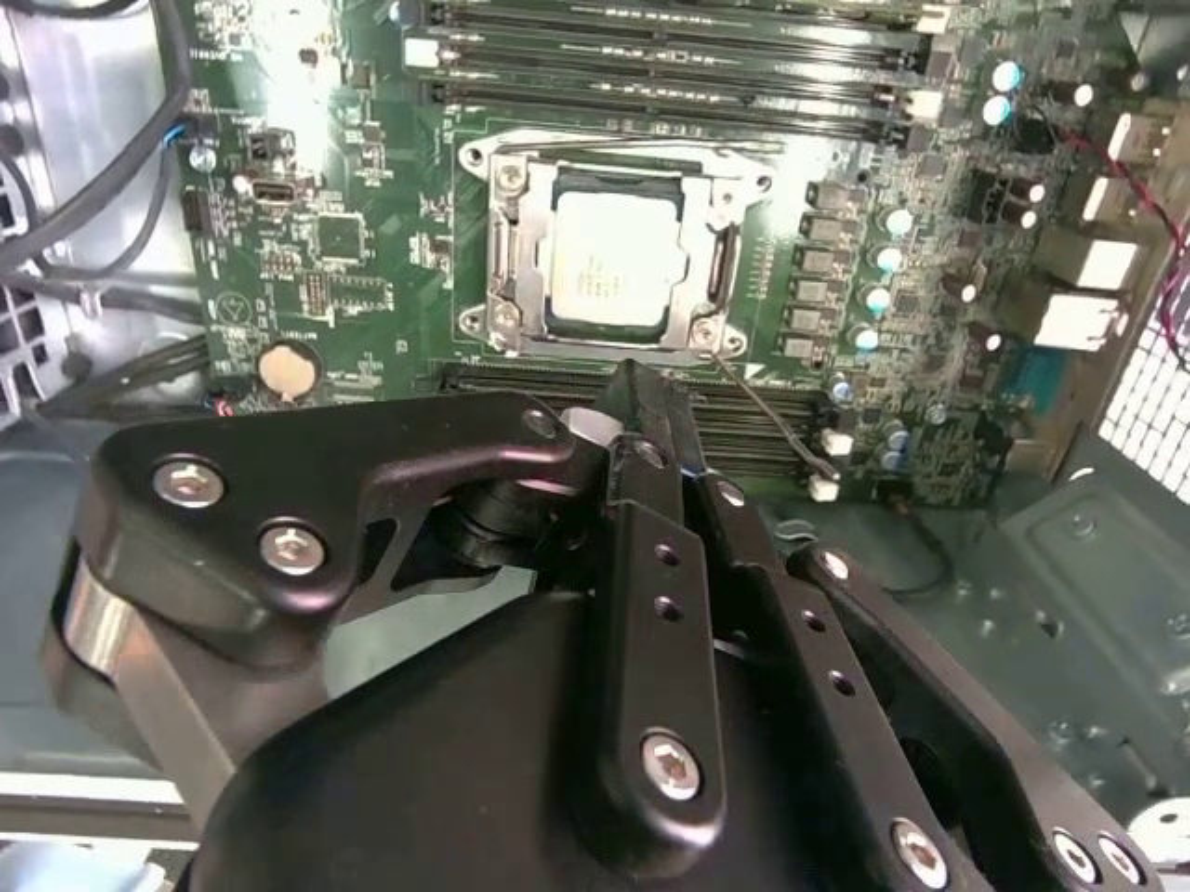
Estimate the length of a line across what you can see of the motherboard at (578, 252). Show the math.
Real size ≈ 31.0 cm
Edges: (196, 252), (1148, 252)
Apparent size = 1148 - 196 = 952 px
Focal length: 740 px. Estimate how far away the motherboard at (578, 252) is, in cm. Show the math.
Distance from the camera = focal length · real size / apparent size = 740 · 31.0 / 952 = 24.1 cm
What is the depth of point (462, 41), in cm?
21.9
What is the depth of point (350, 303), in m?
0.262
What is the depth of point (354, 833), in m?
0.053
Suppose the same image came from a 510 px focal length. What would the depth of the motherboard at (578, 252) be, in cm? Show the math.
Distance from the camera = focal length · real size / apparent size = 510 · 31.0 / 952 = 16.6 cm
